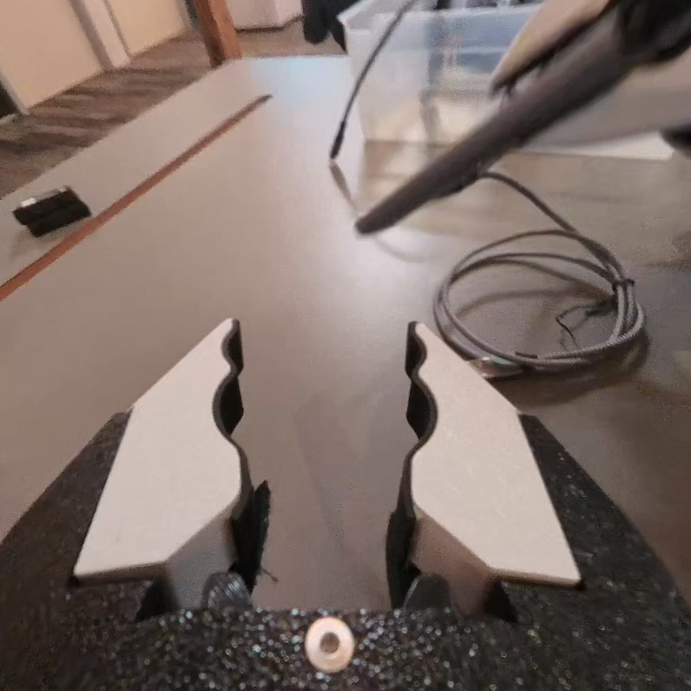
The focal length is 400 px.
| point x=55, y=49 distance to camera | 3.310 m |
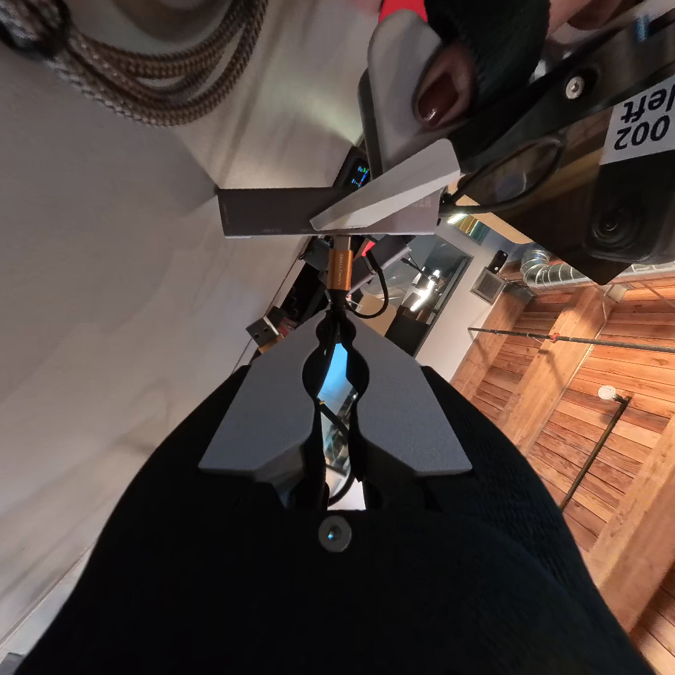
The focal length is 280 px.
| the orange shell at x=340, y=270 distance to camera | 0.148 m |
